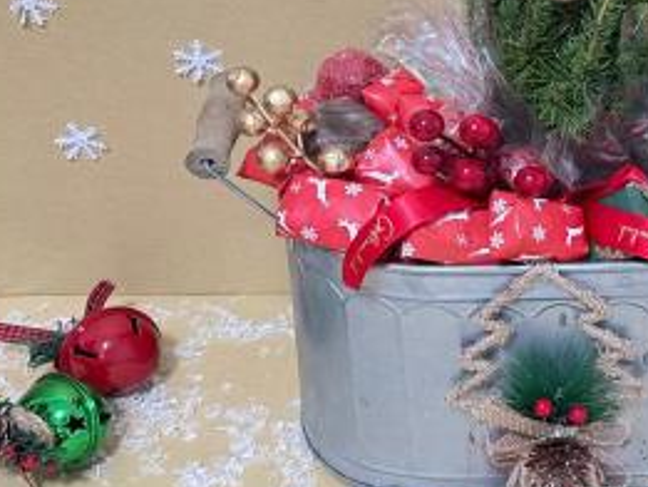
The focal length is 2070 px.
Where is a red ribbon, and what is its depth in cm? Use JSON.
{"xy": [396, 227], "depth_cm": 102.3}
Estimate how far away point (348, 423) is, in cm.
108.0
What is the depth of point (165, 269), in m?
1.270
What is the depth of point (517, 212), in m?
1.026
